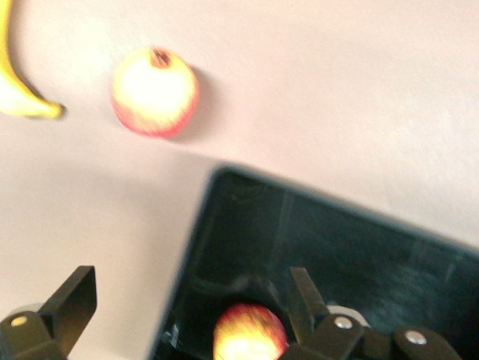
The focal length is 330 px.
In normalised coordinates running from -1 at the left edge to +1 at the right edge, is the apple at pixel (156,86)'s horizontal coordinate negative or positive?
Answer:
negative
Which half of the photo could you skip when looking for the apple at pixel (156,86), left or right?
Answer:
right
